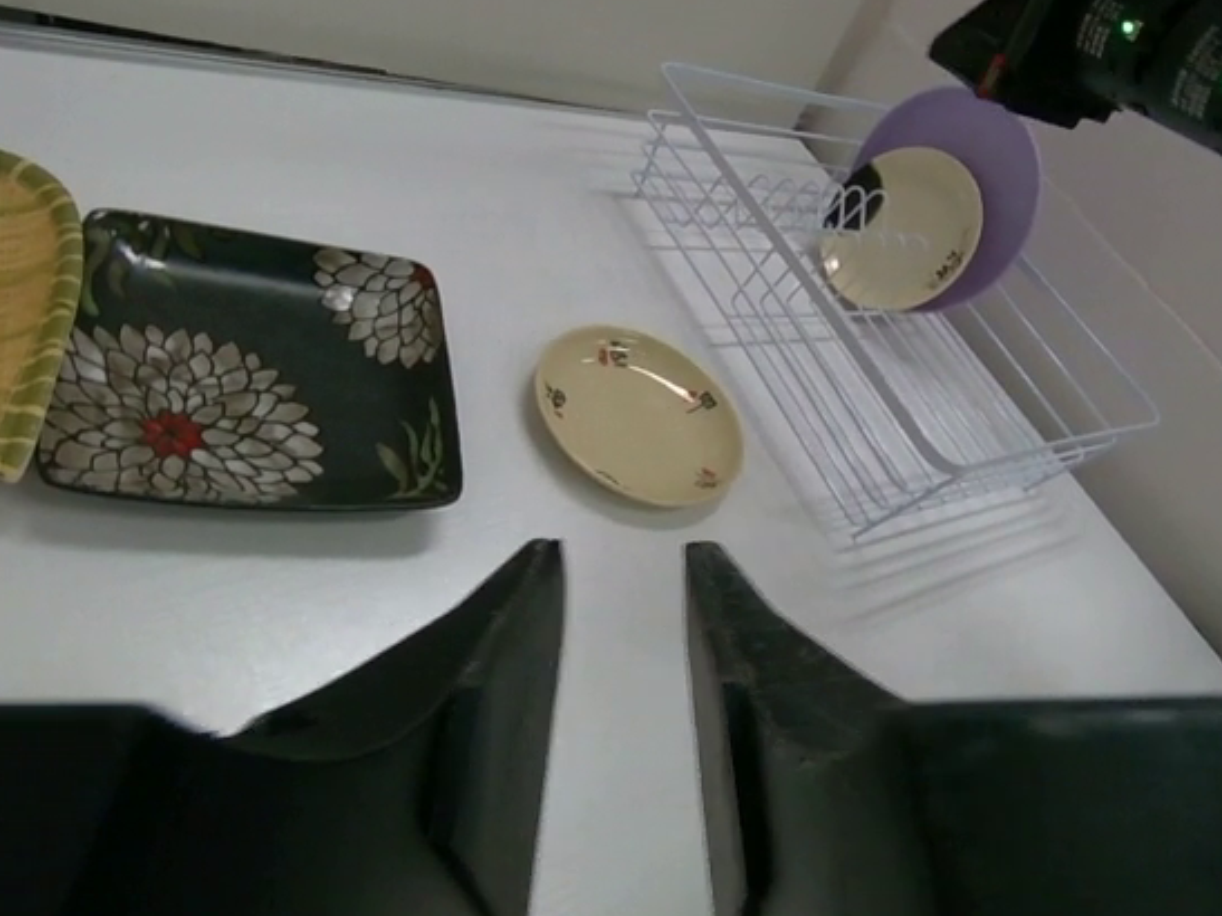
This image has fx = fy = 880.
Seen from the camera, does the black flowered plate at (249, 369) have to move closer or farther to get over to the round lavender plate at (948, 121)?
farther

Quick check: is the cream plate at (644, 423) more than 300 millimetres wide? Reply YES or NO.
NO

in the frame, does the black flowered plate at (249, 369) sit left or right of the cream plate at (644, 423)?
left

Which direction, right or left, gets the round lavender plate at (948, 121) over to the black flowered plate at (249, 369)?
left

